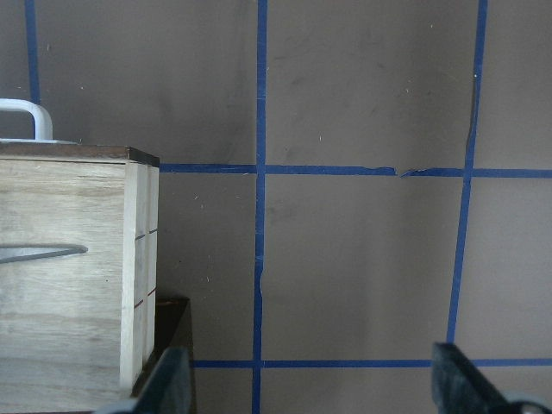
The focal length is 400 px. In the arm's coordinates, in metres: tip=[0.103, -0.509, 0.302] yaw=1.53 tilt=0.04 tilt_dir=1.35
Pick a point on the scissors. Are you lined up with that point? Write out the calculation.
Scissors: at (10, 254)
Going straight down, the gripper lands at: (279, 229)
Gap right in the picture: about -0.232 m
Gap up in the picture: about 0.006 m (measured parallel to the ground, though from here the point appears below the landing spot)
Picture right, in the arm's axes = (cos(yaw), sin(yaw)) = (cos(1.53), sin(1.53)) = (0.041, 0.999)
Picture up, in the arm's axes = (-sin(yaw), cos(yaw)) = (-0.999, 0.041)
Move = gap right * picture right + gap up * picture up = -0.232 * (0.041, 0.999) + 0.006 * (-0.999, 0.041) = (-0.016, -0.232) m
New position = tip + move = (0.103, -0.509) + (-0.016, -0.232) = (0.087, -0.741) m
Length of the move = sqrt((-0.016)^2 + (-0.232)^2) = 0.233 m
Lined up (within 0.02 m)? 0.233 >= 0.02, so no
